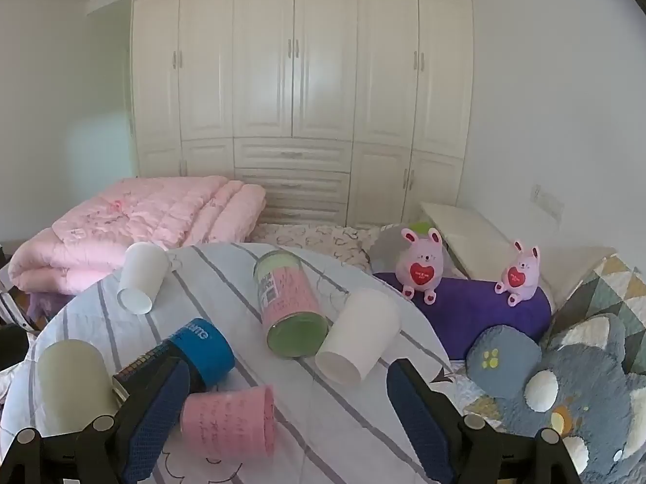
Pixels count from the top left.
(1) Sweeping your gaze from the left side of the picture, which of the pink cup @ (234, 425) or the white paper cup @ (366, 327) would you notice earlier?
Solution: The pink cup.
(2) If crop_x is updated from the pink cup @ (234, 425)'s center x to the white paper cup @ (366, 327)'s center x, does the crop move toward the right or left?
Solution: Right.
(3) For a loop over y counting up from 0 in top-left-origin pixel coordinates, which is reached first, the white paper cup @ (366, 327) or the pink cup @ (234, 425)?
Solution: The white paper cup.
